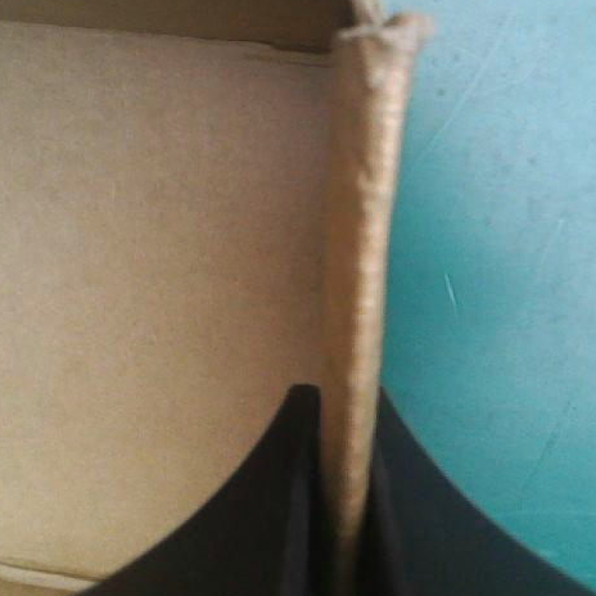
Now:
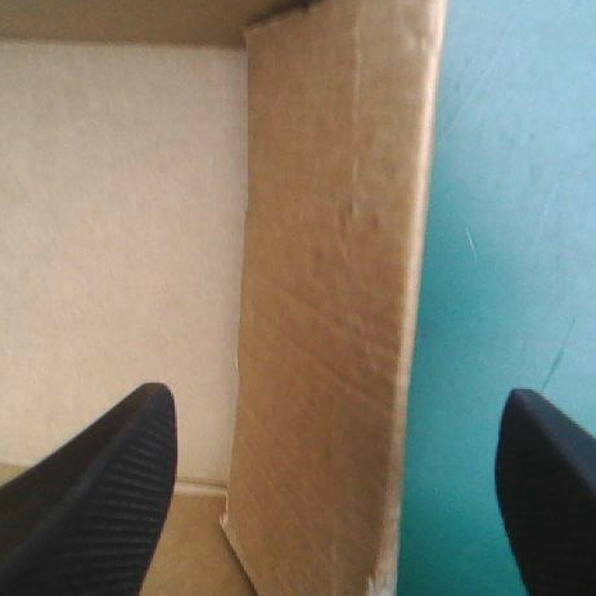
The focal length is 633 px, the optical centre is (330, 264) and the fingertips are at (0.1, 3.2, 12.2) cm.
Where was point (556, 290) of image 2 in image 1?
[552, 360]
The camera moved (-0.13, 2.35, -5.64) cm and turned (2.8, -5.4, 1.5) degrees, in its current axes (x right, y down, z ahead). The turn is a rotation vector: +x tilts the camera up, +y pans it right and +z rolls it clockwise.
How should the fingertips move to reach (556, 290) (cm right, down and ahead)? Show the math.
Match in image 1: (552, 360)
Lens distortion: small
Without the rotation = (552, 360) rotated by (-2.8, 5.4, -1.5) degrees = (627, 389)
Shift in y = 389 - 290 = 99 px
Pixels from centre = 389 - 264 = 125 px
Depth = (focal length * move down - pixels from centre * move ahead) / shift = (633 * 2.35 - 125 * (-5.64)) / 99 = (1487.55 - (-705)) / 99 = 2192.55 / 99 = 22.1 cm
Right of the camera = (x - centre x) * depth / focal length = (556 - 330) * 22.1 / 633 = 7.9 cm
Down from the camera = (y - centre y) * depth / focal length = (290 - 264) * 22.1 / 633 = 0.9 cm
From the fingertips = (right, down, depth) - fingertips = (7.9, 0.9, 22.1) - (0.1, 3.2, 12.2) = (7.8, -2.3, 9.9) cm
Between the fingers? no
